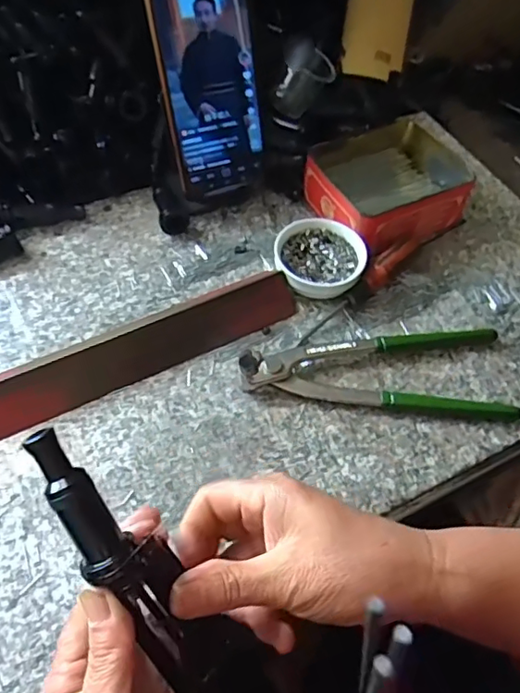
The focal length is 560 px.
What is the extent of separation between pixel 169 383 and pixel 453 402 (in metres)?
0.204

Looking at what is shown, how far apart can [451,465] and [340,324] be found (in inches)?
5.29

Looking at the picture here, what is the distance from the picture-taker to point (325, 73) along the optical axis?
0.530 m

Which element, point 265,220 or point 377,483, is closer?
point 377,483

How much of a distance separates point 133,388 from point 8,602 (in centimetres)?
14.9

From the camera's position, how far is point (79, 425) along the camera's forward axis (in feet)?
1.239

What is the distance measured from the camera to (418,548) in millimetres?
258

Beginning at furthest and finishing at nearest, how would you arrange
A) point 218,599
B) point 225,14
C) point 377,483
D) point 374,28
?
point 374,28, point 225,14, point 377,483, point 218,599

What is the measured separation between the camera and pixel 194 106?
44.5cm

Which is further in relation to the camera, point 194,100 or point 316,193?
point 316,193

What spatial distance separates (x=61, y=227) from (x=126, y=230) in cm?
5.6

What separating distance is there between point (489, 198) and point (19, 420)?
45.8 centimetres

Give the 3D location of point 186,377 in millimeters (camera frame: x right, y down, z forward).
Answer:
(-53, 22, 402)

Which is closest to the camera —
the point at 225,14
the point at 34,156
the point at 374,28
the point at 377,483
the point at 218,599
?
the point at 218,599

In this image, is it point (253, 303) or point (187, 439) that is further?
point (253, 303)

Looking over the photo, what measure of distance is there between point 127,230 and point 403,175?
0.275 metres

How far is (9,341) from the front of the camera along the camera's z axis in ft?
1.365

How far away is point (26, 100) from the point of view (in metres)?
0.465

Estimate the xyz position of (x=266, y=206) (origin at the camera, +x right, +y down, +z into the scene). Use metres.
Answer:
(0.007, -0.129, 0.514)

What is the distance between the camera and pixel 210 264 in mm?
466

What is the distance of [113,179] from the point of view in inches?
19.48

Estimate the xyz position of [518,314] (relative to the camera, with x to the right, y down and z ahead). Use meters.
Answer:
(0.212, -0.026, 0.450)

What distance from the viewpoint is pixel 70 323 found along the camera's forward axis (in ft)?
1.404
